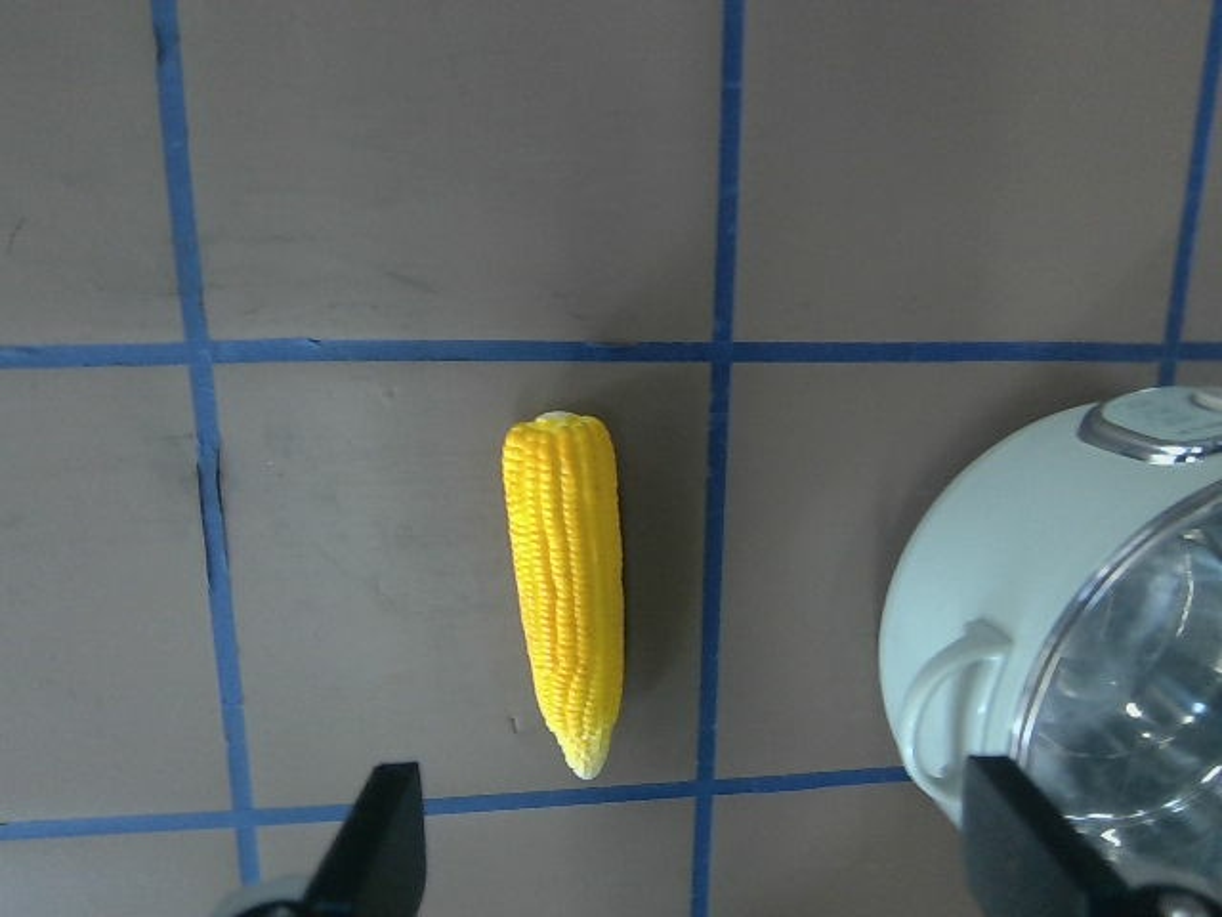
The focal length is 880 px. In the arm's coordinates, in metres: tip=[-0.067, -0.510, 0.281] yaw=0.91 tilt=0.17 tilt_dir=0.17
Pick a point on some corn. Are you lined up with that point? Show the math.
Corn: at (558, 457)
Going straight down, the gripper lands at: (574, 472)
Error right in the image ≈ -0.007 m
Error up in the image ≈ 0.007 m
Image right, in the arm's axes = (cos(yaw), sin(yaw)) = (cos(0.91), sin(0.91)) = (0.614, 0.790)
Image up, in the arm's axes = (-sin(yaw), cos(yaw)) = (-0.790, 0.614)
Move = error right · image right + error up · image up = -0.007 · (0.614, 0.790) + 0.007 · (-0.790, 0.614) = (-0.010, -0.001) m
Target = tip + move = (-0.067, -0.510) + (-0.010, -0.001) = (-0.077, -0.511) m
Distance to move = √((-0.010)² + (-0.001)²) = 0.010 m
Lined up (within 0.02 m)? 0.010 < 0.02, so yes
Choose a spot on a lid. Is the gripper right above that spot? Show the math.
Lid: at (1148, 797)
Going straight down, the gripper lands at: (574, 472)
Error right in the image ≈ 0.278 m
Error up in the image ≈ -0.167 m
Image right, in the arm's axes = (cos(yaw), sin(yaw)) = (cos(0.91), sin(0.91)) = (0.614, 0.790)
Image up, in the arm's axes = (-sin(yaw), cos(yaw)) = (-0.790, 0.614)
Move = error right · image right + error up · image up = 0.278 · (0.614, 0.790) + (-0.167) · (-0.790, 0.614) = (0.303, 0.117) m
Target = tip + move = (-0.067, -0.510) + (0.303, 0.117) = (0.236, -0.393) m
Distance to move = √(0.303² + 0.117²) = 0.325 m
Lined up (within 0.02 m)? 0.325 ≥ 0.02, so no
